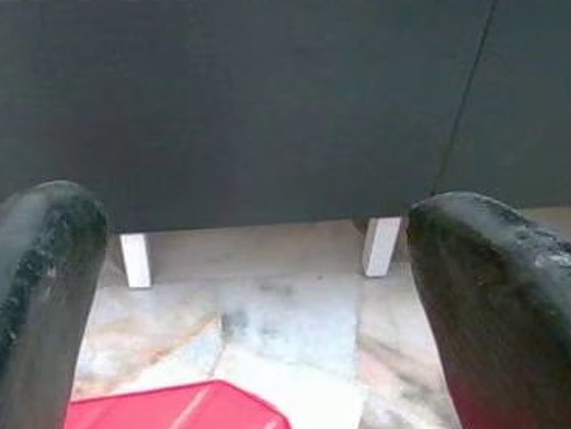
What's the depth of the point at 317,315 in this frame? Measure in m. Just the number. 1.073
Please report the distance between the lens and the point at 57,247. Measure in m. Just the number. 0.076
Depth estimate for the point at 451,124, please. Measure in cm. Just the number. 75.3
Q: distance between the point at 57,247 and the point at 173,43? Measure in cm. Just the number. 59.4
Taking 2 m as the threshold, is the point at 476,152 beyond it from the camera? no
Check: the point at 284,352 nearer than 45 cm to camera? no
